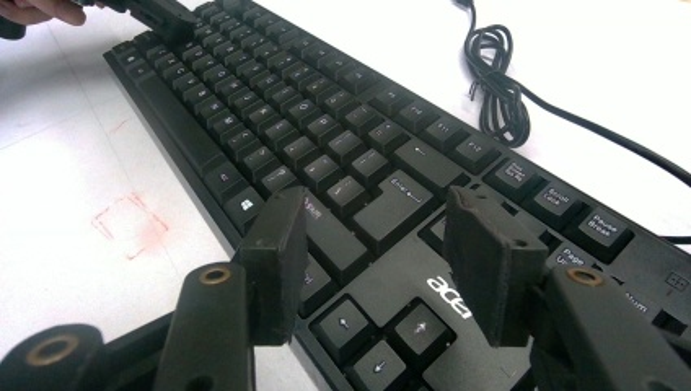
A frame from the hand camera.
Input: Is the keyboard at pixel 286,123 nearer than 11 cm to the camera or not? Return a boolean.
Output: false
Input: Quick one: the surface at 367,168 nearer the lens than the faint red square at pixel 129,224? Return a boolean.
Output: true
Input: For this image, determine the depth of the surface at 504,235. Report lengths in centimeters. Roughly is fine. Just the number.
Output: 7
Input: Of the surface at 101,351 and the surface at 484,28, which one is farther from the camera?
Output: surface at 484,28
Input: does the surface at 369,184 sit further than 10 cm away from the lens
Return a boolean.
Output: true
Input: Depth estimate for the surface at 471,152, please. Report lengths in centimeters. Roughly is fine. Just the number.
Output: 17
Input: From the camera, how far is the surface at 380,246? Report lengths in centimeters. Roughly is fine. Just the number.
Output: 14
